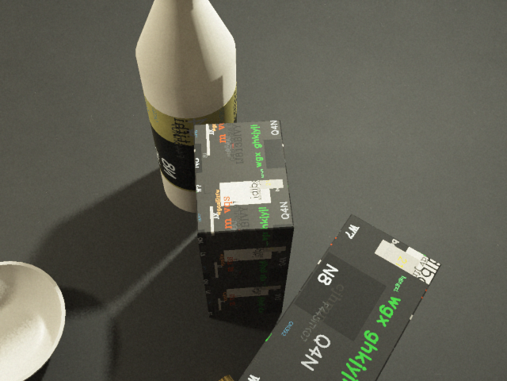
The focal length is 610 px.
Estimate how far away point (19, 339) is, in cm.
53.0
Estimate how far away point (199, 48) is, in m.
0.430
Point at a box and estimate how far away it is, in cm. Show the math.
Pixel: (242, 216)
Endpoints: (196, 221), (292, 216)
Span in pixels = sqrt((292 - 196)^2 + (221 - 216)^2) = 96 px
Physical span: about 6.5 cm
Depth = focal length * physical span / span in pixels = 610 * 6.5 / 96 = 41.3 cm
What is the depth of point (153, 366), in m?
0.523
